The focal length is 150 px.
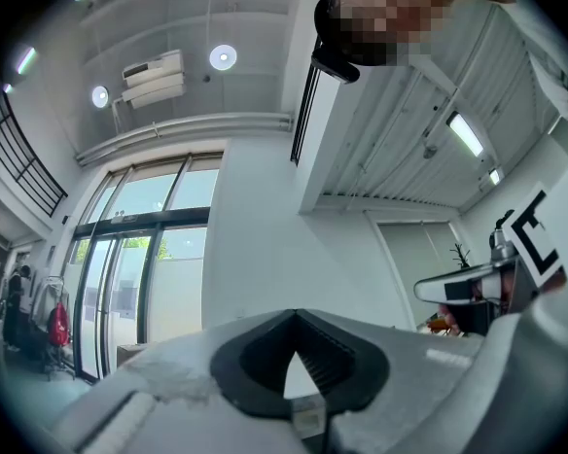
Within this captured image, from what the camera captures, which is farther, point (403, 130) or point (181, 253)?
point (181, 253)

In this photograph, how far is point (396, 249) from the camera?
2.036 meters

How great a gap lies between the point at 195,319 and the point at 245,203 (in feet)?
5.118

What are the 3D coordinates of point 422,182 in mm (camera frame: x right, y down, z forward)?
(2398, -820, 1907)

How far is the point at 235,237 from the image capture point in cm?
163.6

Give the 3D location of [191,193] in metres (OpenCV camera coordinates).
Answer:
(-1.668, -0.607, 2.378)

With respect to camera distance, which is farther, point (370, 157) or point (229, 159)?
point (229, 159)

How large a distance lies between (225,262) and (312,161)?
1.352 meters

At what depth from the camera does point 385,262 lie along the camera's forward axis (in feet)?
5.505

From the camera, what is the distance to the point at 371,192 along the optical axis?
2.088 metres

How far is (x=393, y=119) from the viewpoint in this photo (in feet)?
3.601

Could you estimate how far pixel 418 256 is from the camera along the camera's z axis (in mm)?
2018

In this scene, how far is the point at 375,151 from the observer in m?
1.422

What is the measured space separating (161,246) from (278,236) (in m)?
1.728

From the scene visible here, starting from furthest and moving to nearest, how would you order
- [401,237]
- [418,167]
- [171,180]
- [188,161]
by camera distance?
[188,161]
[171,180]
[401,237]
[418,167]

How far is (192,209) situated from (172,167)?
1714 millimetres

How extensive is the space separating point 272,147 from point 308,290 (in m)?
2.750

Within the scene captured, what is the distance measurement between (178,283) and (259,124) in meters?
3.323

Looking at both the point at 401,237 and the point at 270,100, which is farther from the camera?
the point at 270,100

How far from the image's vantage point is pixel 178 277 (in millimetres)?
1590

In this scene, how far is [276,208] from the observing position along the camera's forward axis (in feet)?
6.355

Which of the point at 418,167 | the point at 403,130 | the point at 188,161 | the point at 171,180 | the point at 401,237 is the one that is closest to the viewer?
the point at 403,130

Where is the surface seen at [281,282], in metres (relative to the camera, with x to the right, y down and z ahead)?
(-0.027, 0.563, 1.420)
